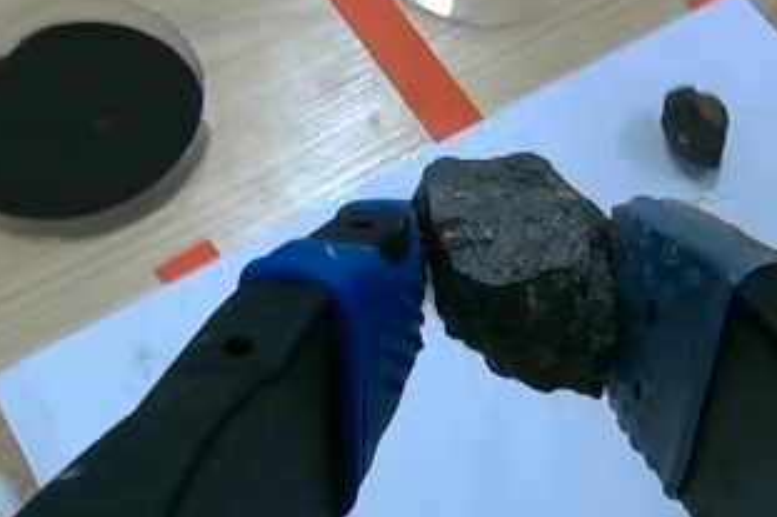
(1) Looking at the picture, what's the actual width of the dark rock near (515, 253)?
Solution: Around 28 mm across.
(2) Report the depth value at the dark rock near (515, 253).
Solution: Its depth is about 146 mm.
